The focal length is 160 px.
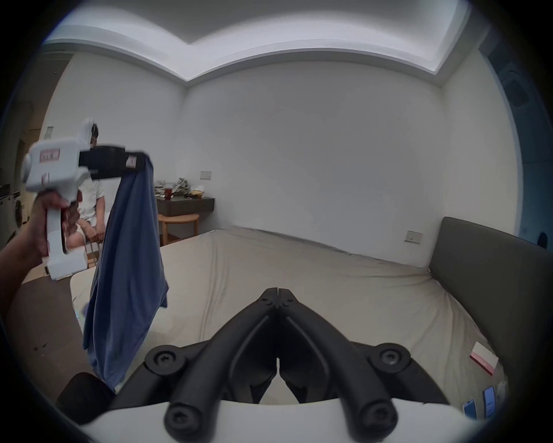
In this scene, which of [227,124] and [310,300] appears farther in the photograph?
[227,124]

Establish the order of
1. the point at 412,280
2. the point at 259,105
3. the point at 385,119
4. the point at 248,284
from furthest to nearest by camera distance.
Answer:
the point at 259,105 → the point at 385,119 → the point at 412,280 → the point at 248,284

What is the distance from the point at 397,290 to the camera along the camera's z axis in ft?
2.428

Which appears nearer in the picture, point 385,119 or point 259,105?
point 385,119

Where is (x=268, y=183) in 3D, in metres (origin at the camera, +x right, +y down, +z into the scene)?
(-0.069, -0.354, 1.498)

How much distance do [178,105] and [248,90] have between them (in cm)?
119.6

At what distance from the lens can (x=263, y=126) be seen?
1.426 meters

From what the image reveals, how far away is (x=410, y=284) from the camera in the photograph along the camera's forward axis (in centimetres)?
79.1

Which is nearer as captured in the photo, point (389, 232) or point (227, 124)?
point (389, 232)

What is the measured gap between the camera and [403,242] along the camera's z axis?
3.762ft

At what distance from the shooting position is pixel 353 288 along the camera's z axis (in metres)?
0.767

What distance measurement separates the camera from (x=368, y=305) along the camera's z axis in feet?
2.035

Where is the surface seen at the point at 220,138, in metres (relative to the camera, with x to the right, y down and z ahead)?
(-0.619, -0.933, 1.614)

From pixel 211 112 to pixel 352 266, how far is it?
2188 millimetres

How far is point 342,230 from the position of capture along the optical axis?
1330 millimetres

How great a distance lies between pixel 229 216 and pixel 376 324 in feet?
5.177

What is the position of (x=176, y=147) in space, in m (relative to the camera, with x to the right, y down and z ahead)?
(-1.420, -1.055, 1.893)

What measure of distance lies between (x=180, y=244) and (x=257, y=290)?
0.689 metres

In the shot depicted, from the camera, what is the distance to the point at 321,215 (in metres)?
1.374

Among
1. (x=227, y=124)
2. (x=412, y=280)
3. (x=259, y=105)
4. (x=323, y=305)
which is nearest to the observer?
(x=323, y=305)

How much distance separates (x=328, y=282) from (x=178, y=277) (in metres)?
0.761

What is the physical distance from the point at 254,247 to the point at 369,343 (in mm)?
946

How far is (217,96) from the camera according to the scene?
5.110 ft
